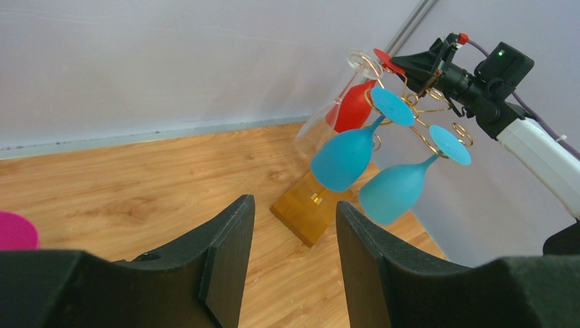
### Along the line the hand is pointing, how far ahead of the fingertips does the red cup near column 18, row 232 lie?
approx. 5.3 centimeters

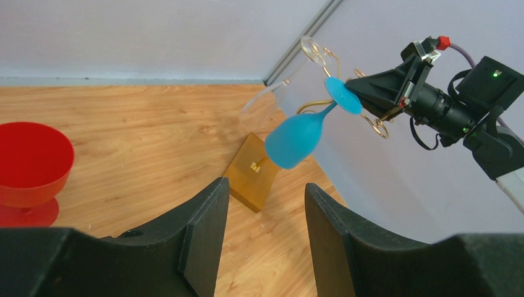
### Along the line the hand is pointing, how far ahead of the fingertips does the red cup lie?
approx. 11.8 centimeters

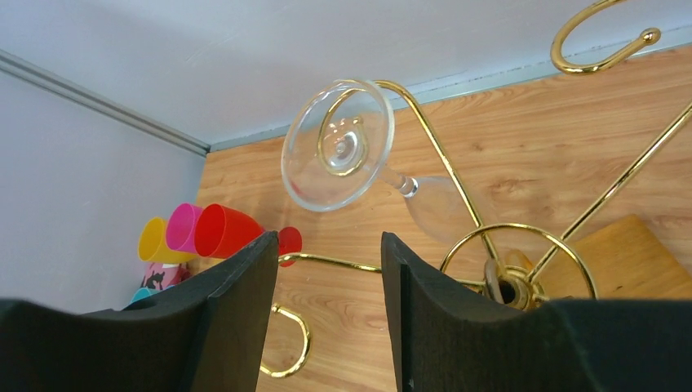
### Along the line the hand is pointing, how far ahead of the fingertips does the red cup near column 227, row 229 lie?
approx. 20.9 centimeters

